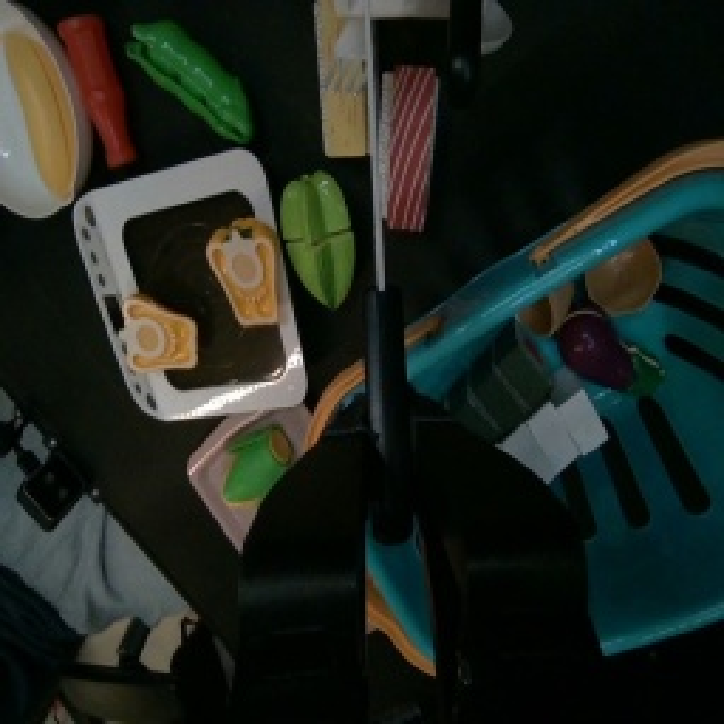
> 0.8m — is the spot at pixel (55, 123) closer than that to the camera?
Yes.
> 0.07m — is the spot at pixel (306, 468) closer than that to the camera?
No.
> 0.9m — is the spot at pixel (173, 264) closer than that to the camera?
Yes.
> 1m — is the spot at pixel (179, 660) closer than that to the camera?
No.
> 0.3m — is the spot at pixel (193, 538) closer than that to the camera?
No.
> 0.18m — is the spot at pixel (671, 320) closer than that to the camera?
No.
